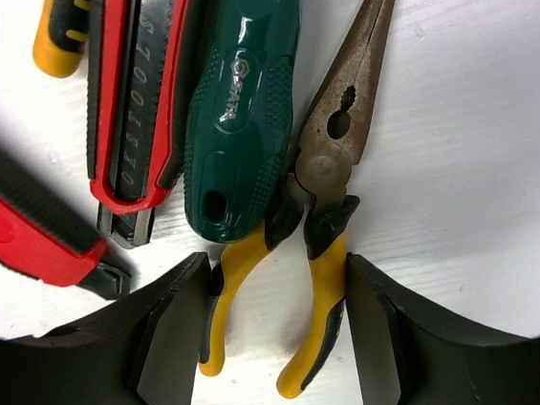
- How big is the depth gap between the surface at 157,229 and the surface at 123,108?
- The surface at 157,229 is farther by 0.034 m.
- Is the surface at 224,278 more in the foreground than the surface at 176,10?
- no
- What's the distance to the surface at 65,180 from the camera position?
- The surface at 65,180 sits about 0.142 m away.
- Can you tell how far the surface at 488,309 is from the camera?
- The surface at 488,309 sits about 0.154 m away.
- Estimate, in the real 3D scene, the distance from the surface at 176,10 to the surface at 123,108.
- They're about 0.033 m apart.
